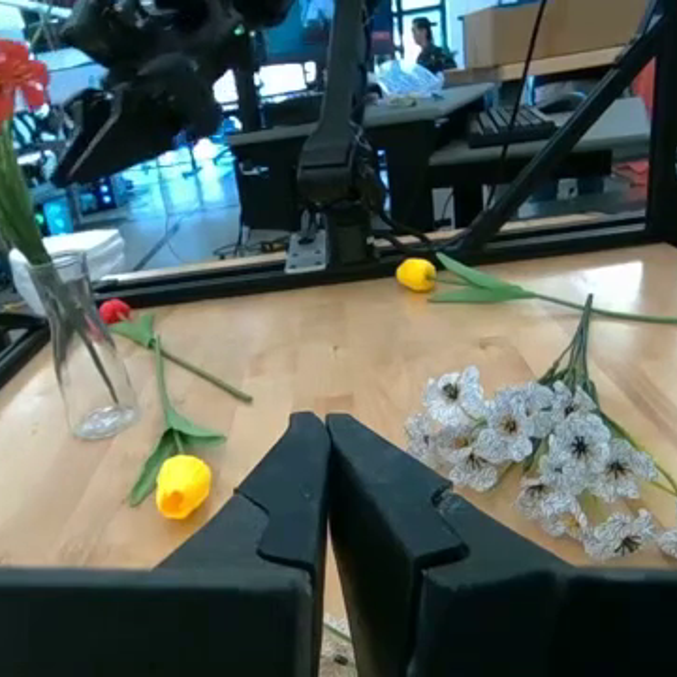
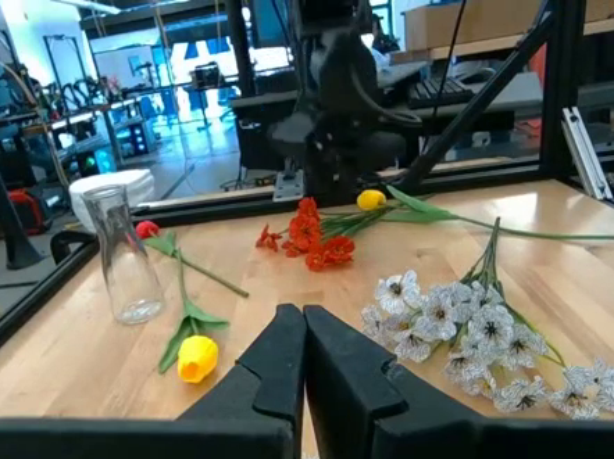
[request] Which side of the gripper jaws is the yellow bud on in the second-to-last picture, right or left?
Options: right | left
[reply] left
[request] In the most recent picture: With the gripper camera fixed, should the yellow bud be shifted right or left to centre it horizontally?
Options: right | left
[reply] right
